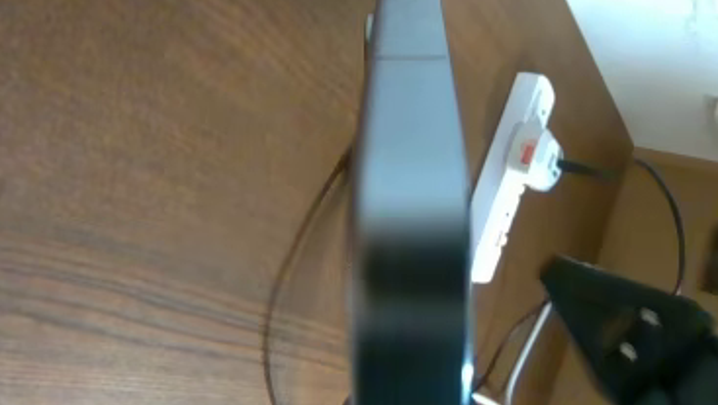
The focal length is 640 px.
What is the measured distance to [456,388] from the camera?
0.056 meters

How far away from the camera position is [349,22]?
40.7cm

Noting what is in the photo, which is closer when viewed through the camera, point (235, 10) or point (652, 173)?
point (235, 10)

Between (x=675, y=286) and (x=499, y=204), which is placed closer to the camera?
(x=499, y=204)

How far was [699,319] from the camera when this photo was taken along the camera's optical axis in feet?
1.006

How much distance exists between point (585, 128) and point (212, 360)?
583 mm

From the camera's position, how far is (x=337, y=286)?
0.464m

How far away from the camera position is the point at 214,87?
1.113ft

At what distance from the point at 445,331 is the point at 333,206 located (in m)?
0.385

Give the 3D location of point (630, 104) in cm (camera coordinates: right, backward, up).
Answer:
(37.5, -84.2, 13.5)

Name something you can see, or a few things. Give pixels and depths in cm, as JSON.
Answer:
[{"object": "white elongated power strip", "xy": [511, 180], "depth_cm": 58.7}, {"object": "phone", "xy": [411, 235], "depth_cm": 5.4}]

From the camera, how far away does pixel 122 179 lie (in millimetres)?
312

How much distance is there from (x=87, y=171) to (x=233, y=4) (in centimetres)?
11.3

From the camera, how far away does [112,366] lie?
334 millimetres

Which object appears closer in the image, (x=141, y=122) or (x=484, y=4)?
(x=141, y=122)

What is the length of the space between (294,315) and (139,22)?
0.216 m

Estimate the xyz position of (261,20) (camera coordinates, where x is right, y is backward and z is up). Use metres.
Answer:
(-0.053, -0.352, 0.100)

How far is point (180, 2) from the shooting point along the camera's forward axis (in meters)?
0.313
